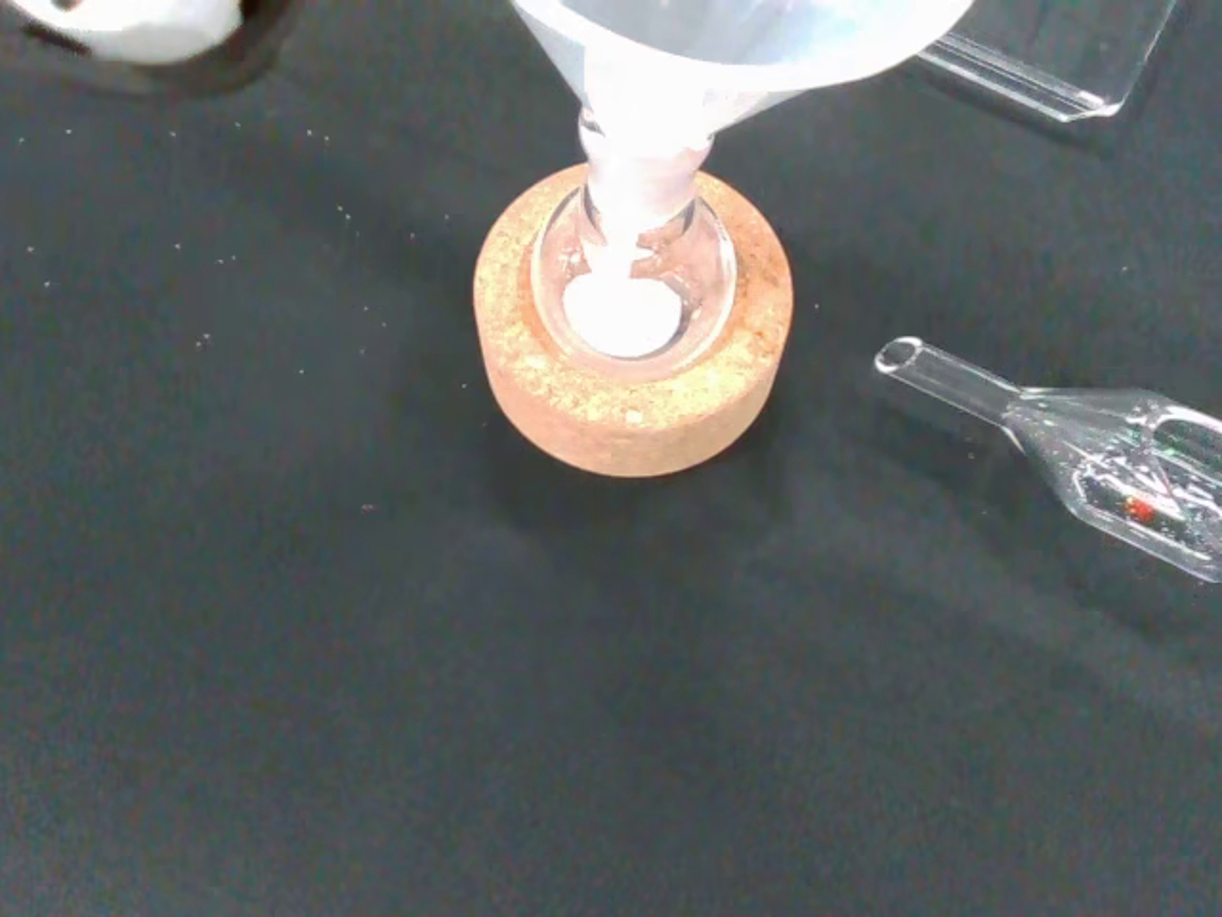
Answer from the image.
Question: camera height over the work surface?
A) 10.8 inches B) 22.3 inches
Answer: A

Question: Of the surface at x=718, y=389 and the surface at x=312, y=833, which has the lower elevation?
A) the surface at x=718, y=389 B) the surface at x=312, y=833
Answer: B

